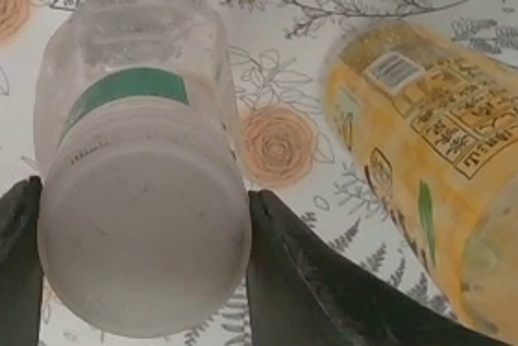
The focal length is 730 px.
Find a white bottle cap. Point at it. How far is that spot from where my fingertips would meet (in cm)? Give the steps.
Where the fingertips would meet: at (148, 200), depth: about 14.9 cm
White bottle cap: at (143, 215), depth: about 12.9 cm
Ahead = object depth - fingertip depth = 12.9 - 14.9 = -2.0 cm
Right of the fingertips: about -0.1 cm
Down from the fingertips: about 0.0 cm
Straight-line distance = sqrt(ahead^2 + right^2 + down^2) = sqrt((-2.0)^2 + (-0.1)^2 + 0.0^2) = 2.0 cm
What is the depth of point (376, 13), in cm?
32.2
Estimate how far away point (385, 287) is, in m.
0.093
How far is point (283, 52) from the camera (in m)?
0.327
